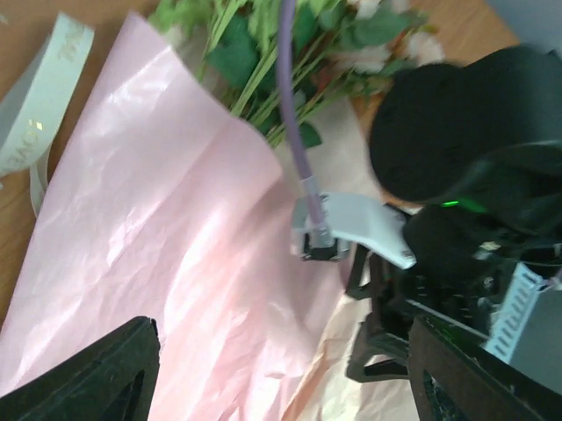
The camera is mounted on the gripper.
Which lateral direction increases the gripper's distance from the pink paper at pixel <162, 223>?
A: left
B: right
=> B
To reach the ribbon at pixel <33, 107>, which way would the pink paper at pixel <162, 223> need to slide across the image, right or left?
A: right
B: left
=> B
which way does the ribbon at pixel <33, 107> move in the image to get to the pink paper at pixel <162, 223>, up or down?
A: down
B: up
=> A
